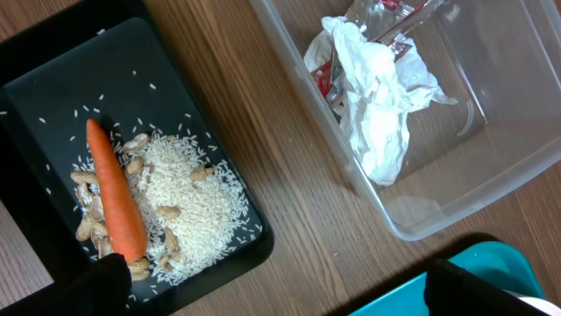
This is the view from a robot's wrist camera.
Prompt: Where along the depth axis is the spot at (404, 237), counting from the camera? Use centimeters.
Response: 22.3

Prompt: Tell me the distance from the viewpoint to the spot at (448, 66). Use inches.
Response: 12.7

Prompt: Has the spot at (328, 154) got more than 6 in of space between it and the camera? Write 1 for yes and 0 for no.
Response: 1

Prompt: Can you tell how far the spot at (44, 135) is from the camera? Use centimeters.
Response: 29.4

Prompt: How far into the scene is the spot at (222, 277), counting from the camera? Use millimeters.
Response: 305

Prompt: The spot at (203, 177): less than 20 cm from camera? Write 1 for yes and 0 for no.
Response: 0

